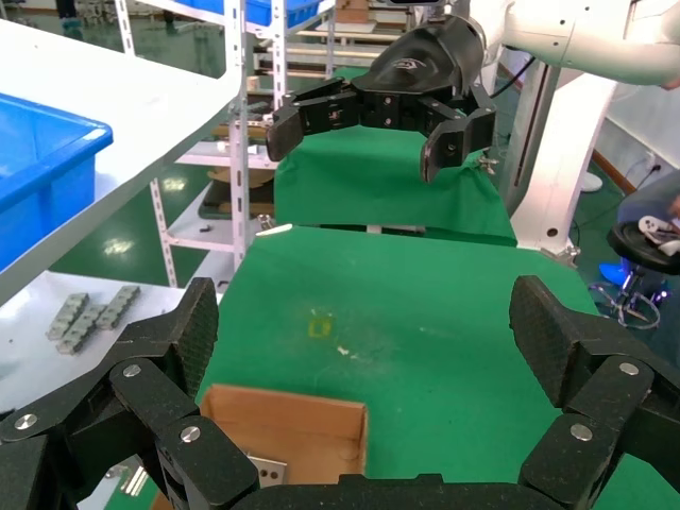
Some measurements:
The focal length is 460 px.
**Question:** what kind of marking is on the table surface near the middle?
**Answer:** a small yellowish square-like mark

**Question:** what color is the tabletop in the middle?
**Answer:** green

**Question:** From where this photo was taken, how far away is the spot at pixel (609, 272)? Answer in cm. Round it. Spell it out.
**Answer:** two hundred twenty-four centimetres

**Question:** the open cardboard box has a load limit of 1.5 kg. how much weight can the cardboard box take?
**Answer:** 1.5 kg

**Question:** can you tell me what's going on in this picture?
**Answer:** a wrist camera looks past its own black gripper fingers at a work table with an open cardboard box, while another robot arm with a black gripper hangs over the far side and metal shelving stands to the left.

